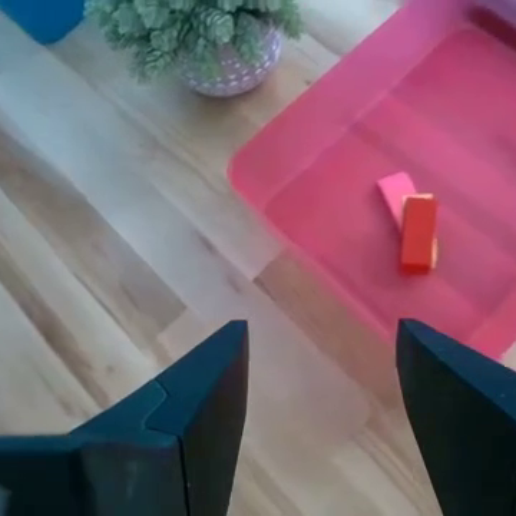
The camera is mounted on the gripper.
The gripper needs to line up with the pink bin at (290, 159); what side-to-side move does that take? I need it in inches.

left by 0.3

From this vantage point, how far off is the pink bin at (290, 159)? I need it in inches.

13.2

